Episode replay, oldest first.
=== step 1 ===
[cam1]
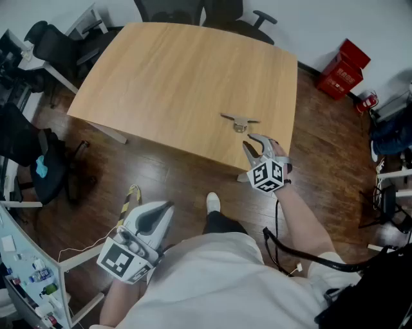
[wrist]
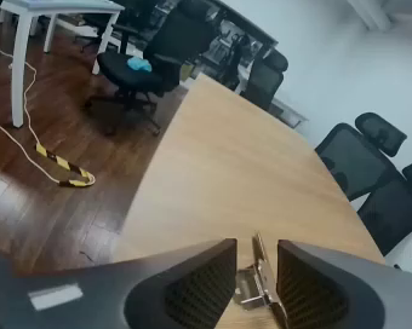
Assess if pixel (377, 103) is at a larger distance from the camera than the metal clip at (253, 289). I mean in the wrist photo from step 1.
Yep

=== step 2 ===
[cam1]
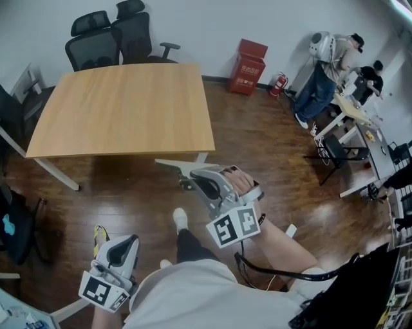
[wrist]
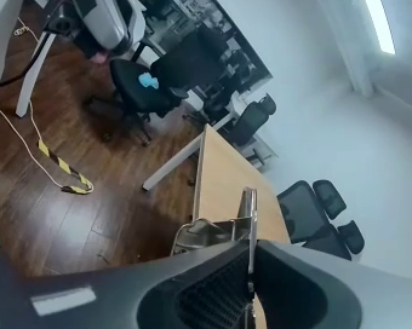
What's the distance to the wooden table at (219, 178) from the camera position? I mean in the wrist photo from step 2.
0.778 m

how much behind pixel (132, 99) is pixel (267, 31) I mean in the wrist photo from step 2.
0.819 m

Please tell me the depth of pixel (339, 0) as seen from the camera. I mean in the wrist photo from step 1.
1.342 m

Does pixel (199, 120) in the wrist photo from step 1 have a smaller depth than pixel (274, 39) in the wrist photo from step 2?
Yep

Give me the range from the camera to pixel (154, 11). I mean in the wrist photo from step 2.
2.320 m

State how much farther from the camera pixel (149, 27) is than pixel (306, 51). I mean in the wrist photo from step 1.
0.676 m

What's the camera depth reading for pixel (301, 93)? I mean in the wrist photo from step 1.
1.986 m

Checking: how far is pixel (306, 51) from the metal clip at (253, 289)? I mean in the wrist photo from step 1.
2.514 m

